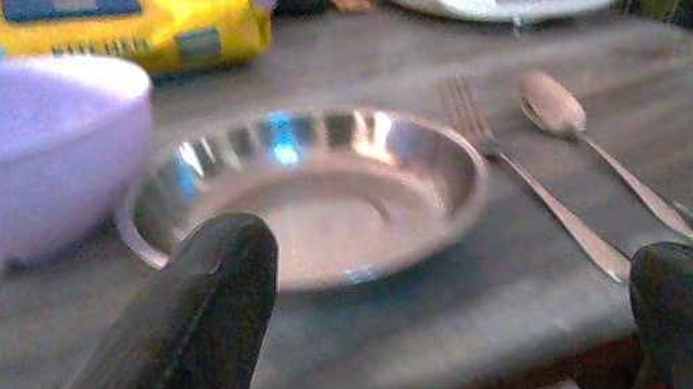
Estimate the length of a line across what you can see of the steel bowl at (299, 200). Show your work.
Actual size ≈ 15.6 cm
Opposite edges: (120, 210), (486, 190)
Apparent size = √((486 − 120)² + (210 − 190)²) = 367 px
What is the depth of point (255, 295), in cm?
9.0
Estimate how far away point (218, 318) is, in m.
0.074
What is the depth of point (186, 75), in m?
0.452
